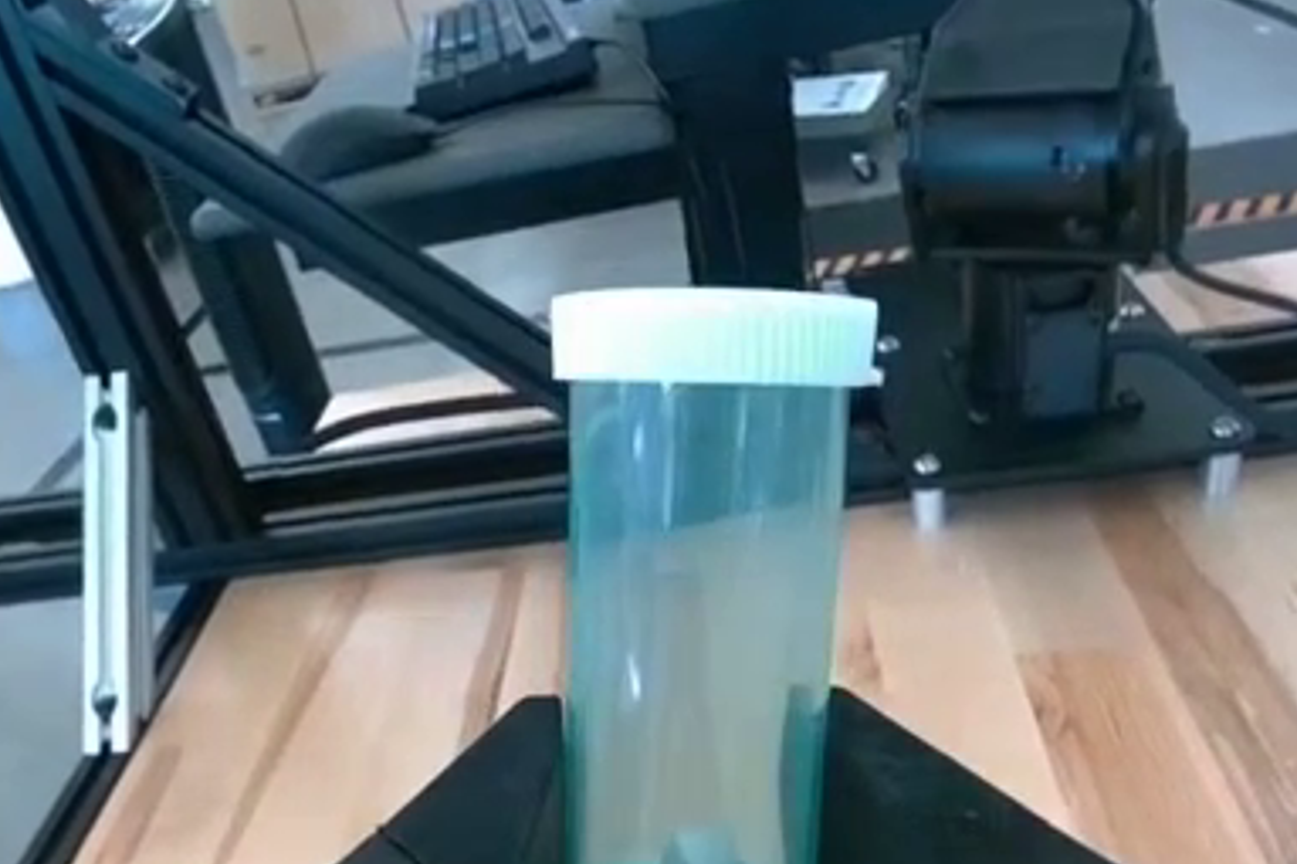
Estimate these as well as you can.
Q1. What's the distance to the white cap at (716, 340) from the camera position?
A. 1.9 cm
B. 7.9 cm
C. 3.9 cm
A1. B

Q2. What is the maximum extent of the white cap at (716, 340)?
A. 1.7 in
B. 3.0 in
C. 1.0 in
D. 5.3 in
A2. C

